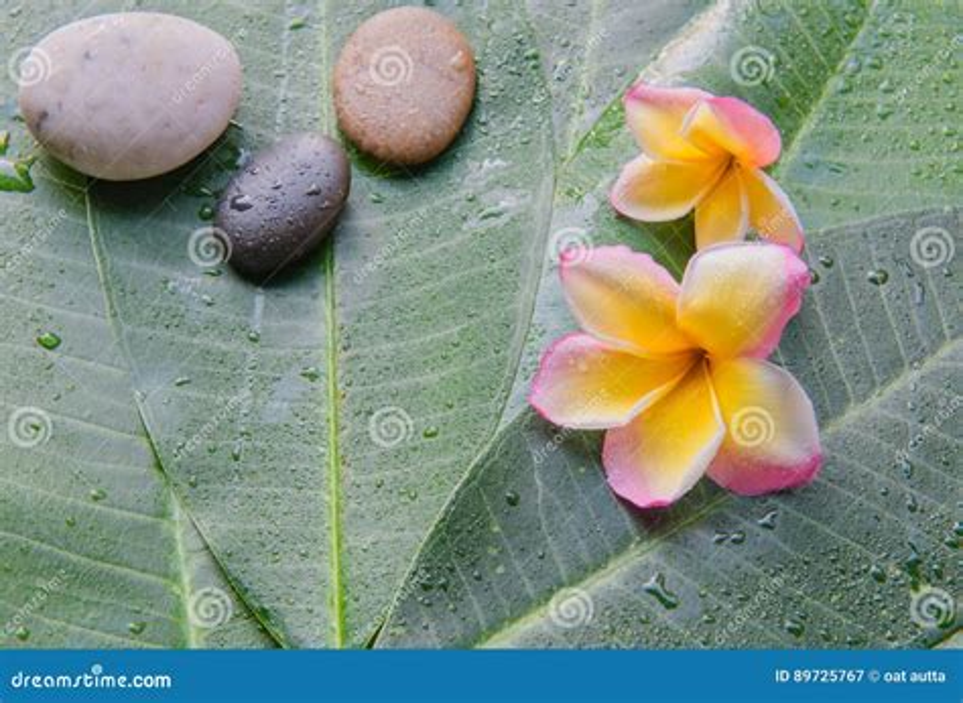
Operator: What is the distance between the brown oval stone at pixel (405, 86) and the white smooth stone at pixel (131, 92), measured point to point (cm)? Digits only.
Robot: 7.6
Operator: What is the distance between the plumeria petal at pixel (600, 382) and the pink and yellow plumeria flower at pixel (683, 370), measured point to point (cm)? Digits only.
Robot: 2.2
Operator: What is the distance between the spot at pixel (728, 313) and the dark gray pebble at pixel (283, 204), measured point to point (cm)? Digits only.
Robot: 12.6
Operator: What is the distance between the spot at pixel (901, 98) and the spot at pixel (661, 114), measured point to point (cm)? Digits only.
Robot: 7.6
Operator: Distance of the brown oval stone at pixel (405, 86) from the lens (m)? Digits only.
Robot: 0.595
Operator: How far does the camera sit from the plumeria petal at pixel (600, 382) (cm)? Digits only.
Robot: 55.6
